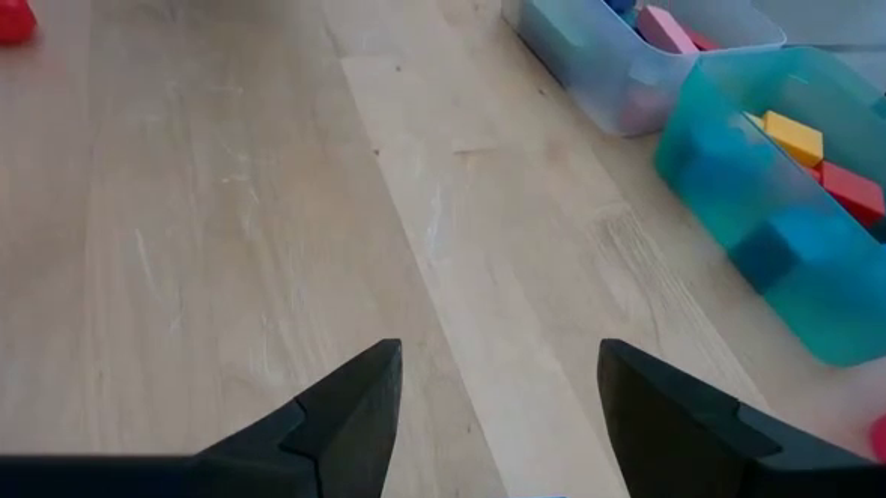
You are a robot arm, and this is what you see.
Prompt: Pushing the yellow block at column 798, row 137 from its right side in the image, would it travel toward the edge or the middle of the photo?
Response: the middle

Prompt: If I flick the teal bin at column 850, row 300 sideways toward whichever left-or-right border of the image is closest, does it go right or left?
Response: right

